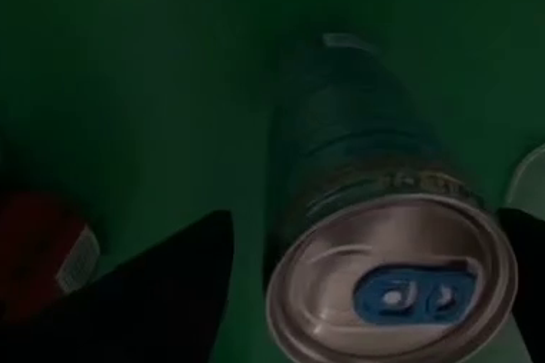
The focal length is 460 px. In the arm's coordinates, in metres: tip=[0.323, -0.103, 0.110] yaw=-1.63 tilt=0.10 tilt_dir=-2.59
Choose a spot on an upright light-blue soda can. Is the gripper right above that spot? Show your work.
Upright light-blue soda can: pixel (384, 245)
Spot straight below the gripper: (352, 226)
Offset right in the image ≈ 0.002 m
Offset up in the image ≈ 0.009 m (measured parallel to the ground, though from here the point appears below the landing spot)
Image right, in the arm's axes = (cos(yaw), sin(yaw)) = (cos(-1.63), sin(-1.63)) = (-0.059, -0.998)
Image up, in the arm's axes = (-sin(yaw), cos(yaw)) = (0.998, -0.059)
Move = offset right * image right + offset up * image up = 0.002 * (-0.059, -0.998) + 0.009 * (0.998, -0.059) = (0.009, -0.003) m
New position = tip + move = (0.323, -0.103) + (0.009, -0.003) = (0.332, -0.106) m
Length of the move = sqrt(0.009^2 + (-0.003)^2) = 0.009 m
Lined up (within 0.02 m)? 0.009 < 0.02, so yes
